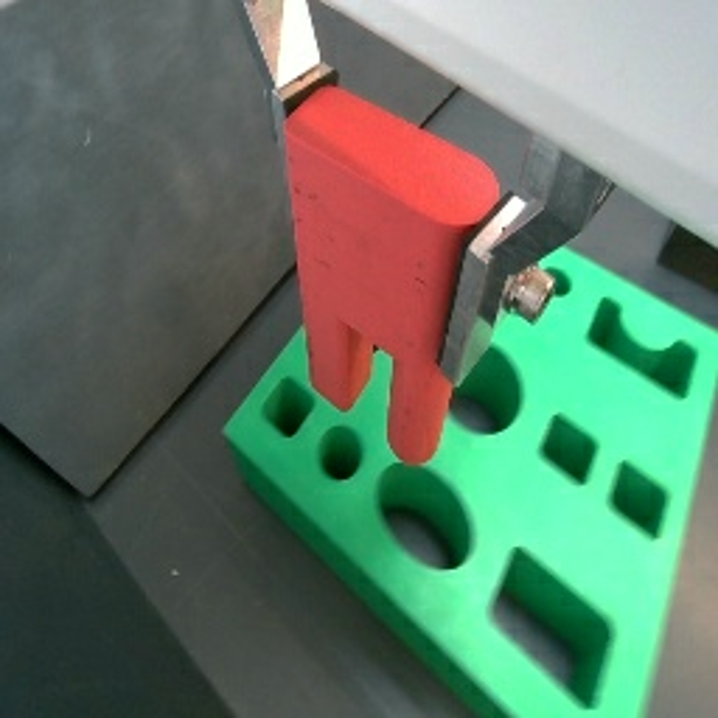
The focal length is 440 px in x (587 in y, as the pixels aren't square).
Give the range difference of pixel column 366, row 37 relative to pixel column 217, row 337. Reply in plain English.
Roughly 89 millimeters farther from the camera.
Find which of pixel column 668, row 279 and pixel column 492, row 671 lies farther from the camera. Reply in plain English.
Pixel column 668, row 279 is further.
Where along the depth axis is pixel column 696, row 497, counting from the camera? Reply in plain English.
Estimated at 288 millimeters.
How long would a straight line from pixel column 539, row 337 to pixel column 668, row 279 be? Reply in plain English.
~180 millimeters
what is distance of pixel column 539, row 337 to the camera
Reply in plain English.
Around 288 millimeters.
Range to pixel column 469, row 279? Reply in plain English.
113 millimeters from the camera.
